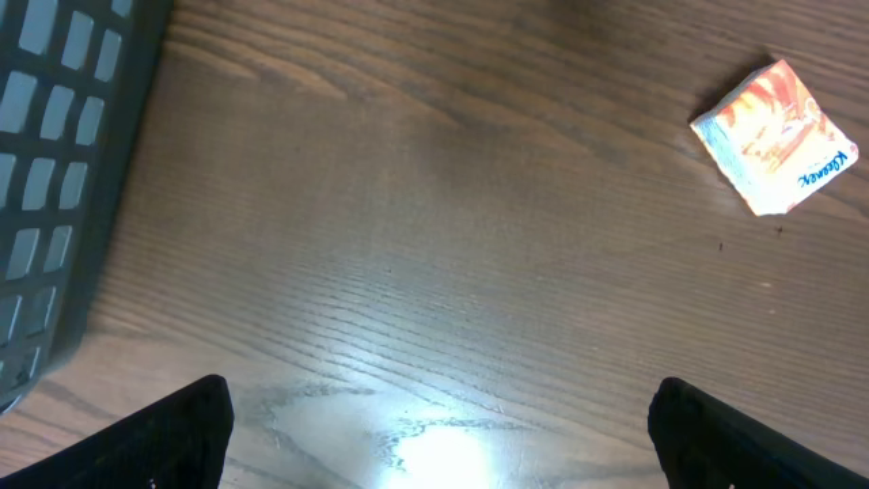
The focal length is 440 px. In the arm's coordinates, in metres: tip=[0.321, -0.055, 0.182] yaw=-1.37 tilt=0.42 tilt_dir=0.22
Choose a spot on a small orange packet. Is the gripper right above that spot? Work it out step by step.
Small orange packet: at (780, 150)
Where the gripper would land: (438, 285)
Error right in the image ≈ 0.196 m
Error up in the image ≈ 0.085 m
Image right, in the arm's axes = (cos(yaw), sin(yaw)) = (cos(-1.37), sin(-1.37)) = (0.199, -0.980)
Image up, in the arm's axes = (-sin(yaw), cos(yaw)) = (0.980, 0.199)
Move = error right × image right + error up × image up = 0.196 × (0.199, -0.980) + 0.085 × (0.980, 0.199) = (0.122, -0.175) m
New position = tip + move = (0.321, -0.055) + (0.122, -0.175) = (0.443, -0.230) m
Distance to move = √(0.122² + (-0.175)²) = 0.213 m
Lined up (within 0.02 m)? 0.213 ≥ 0.02, so no
